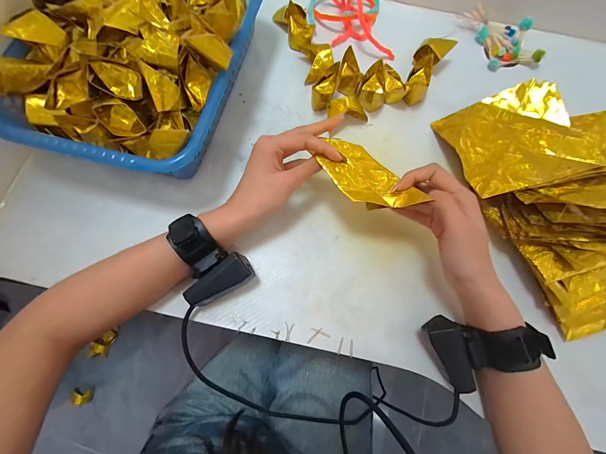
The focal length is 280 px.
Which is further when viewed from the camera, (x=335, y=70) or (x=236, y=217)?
(x=335, y=70)

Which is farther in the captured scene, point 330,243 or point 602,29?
point 602,29

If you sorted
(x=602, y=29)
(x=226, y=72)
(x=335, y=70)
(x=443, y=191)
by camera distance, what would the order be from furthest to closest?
(x=602, y=29) → (x=335, y=70) → (x=226, y=72) → (x=443, y=191)

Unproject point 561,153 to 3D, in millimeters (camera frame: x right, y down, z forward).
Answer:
(305, -86, 330)

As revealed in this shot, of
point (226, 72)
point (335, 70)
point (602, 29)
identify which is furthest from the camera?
point (602, 29)

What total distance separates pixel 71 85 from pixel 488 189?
469 mm

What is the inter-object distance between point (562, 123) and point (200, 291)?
48.0 centimetres

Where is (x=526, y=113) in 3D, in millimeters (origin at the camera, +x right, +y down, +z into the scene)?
(297, -151, 373)

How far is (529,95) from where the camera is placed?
0.373 metres

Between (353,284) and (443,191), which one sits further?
(353,284)

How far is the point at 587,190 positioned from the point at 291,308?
1.148 feet

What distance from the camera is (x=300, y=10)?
419 mm

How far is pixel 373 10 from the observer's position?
1.490 feet

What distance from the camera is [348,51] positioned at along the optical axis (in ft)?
1.271

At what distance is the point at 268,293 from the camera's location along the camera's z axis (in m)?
0.324

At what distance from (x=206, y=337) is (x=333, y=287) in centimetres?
83.6

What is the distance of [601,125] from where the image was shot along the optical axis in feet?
1.131

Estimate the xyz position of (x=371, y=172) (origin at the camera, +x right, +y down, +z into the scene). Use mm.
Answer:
(73, -58, 299)

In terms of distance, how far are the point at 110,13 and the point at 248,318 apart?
1.146 feet

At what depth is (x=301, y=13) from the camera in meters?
0.422

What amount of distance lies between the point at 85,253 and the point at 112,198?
7.4 cm

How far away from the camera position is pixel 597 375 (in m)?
0.399

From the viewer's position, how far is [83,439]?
822mm
